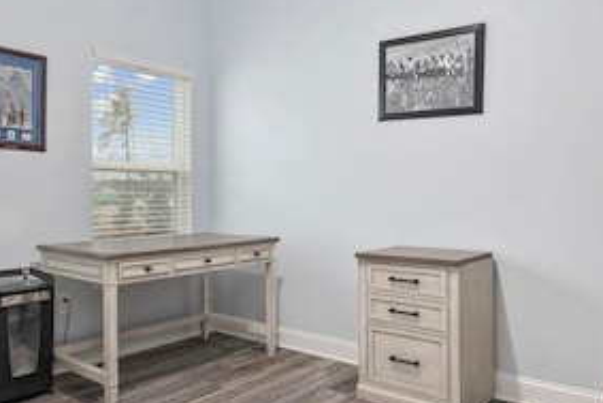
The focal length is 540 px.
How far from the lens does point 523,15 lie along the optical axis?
3.21m

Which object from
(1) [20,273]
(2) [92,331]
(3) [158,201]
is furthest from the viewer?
(3) [158,201]

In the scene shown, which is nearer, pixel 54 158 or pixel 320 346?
pixel 54 158

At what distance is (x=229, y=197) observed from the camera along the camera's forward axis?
4.30 m

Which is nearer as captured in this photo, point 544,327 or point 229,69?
point 544,327

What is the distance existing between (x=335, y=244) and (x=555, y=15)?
5.76 feet

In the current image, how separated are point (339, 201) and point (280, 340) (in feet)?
3.66

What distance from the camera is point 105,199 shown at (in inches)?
141

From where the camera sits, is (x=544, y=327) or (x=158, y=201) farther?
(x=158, y=201)

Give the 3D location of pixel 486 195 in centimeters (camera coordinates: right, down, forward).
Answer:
(96, -3, 330)

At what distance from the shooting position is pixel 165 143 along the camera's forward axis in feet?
13.3

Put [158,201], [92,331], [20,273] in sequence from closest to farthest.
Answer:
1. [20,273]
2. [92,331]
3. [158,201]

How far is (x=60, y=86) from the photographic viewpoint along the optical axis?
3.21m

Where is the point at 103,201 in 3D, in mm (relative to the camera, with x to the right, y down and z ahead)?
(-1406, -1, 3555)

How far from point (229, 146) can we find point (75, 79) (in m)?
1.37

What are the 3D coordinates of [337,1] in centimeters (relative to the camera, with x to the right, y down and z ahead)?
(19, -135, 378)

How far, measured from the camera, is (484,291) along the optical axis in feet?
10.3

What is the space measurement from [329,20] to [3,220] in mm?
2515

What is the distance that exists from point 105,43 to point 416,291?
251cm

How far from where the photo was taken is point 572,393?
3.06m

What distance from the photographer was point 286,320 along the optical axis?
13.1 ft

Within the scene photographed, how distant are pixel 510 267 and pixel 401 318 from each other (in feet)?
2.26

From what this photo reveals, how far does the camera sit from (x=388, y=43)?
11.7 feet
